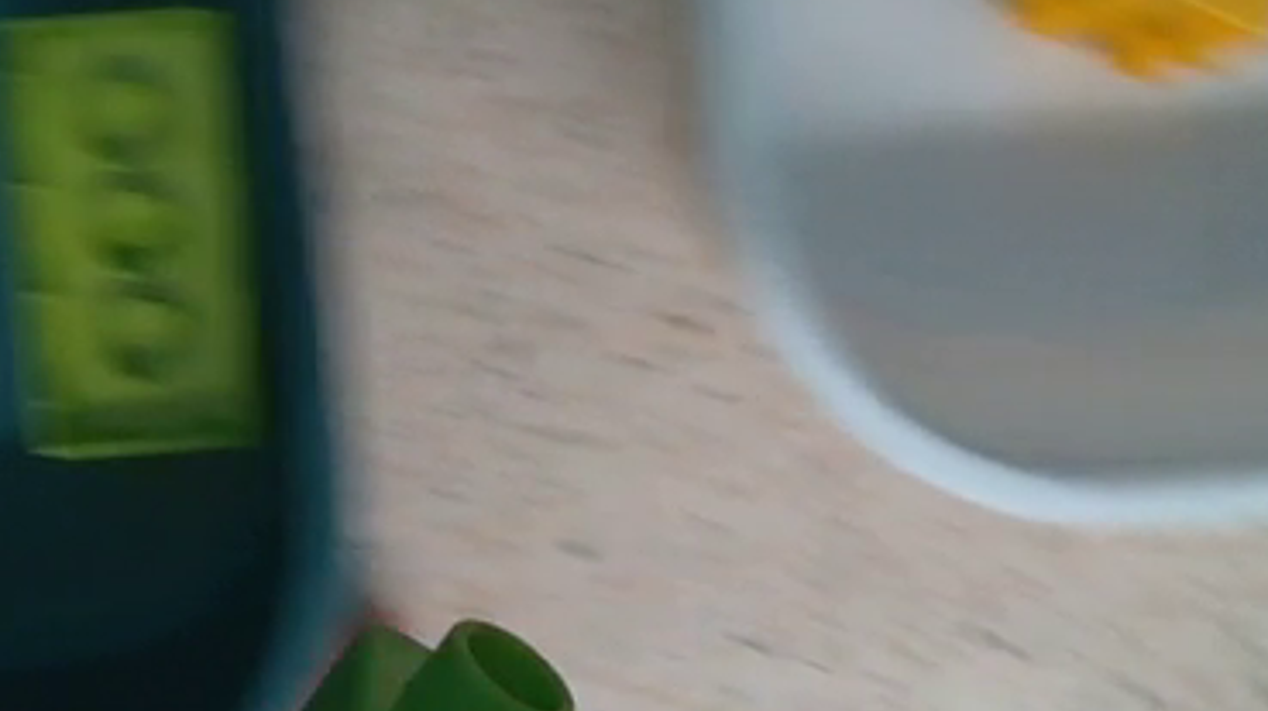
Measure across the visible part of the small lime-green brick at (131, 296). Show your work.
Real span ≈ 6.4 cm
Opposite edges: (110, 17), (144, 451)
Apparent span = √((144 − 110)² + (451 − 17)²) = 435 px
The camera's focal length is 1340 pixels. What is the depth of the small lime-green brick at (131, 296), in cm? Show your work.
Distance from the camera = focal length × real span / apparent span = 1340 × 6.4 / 435 = 19.7 cm
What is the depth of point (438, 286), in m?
0.21
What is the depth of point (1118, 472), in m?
0.16
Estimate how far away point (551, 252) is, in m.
0.21
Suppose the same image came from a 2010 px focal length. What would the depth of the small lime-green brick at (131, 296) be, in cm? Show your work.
Distance from the camera = focal length × real span / apparent span = 2010 × 6.4 / 435 = 29.6 cm
